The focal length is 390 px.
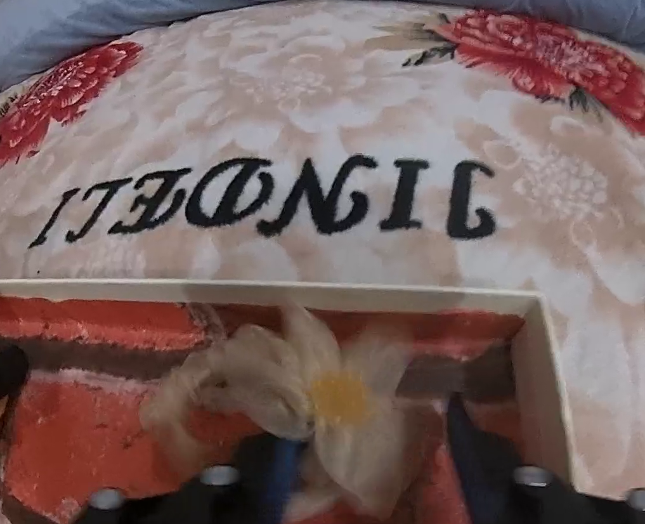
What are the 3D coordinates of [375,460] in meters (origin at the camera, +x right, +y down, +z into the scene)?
(0.015, 0.058, 0.103)

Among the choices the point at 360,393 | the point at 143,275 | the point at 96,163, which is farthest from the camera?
the point at 96,163

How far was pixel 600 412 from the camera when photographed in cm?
11.5

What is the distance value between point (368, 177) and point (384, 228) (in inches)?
1.36

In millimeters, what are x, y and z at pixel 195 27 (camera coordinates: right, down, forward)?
(-162, -285, 395)

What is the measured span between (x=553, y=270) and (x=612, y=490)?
3.94 inches

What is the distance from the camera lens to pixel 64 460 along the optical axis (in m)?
0.121

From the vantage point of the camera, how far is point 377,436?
10.5 centimetres

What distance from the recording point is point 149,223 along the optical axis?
0.636ft

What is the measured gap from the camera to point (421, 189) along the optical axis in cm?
19.0

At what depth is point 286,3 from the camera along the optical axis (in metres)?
0.403

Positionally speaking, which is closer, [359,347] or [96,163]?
[359,347]

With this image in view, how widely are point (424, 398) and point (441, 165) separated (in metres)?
0.126

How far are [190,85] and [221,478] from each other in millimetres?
301

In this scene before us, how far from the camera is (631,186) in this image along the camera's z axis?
0.568 ft

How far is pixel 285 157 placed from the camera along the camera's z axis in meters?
0.211

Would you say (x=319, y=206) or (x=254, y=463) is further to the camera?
(x=319, y=206)

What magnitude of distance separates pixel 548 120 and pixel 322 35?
22.1 centimetres

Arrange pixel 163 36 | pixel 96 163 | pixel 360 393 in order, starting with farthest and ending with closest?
pixel 163 36 > pixel 96 163 > pixel 360 393

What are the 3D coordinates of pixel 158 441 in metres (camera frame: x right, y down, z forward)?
(-0.063, 0.064, 0.125)

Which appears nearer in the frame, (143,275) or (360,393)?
(360,393)

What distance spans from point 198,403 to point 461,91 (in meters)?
0.245

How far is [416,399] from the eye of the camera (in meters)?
0.128
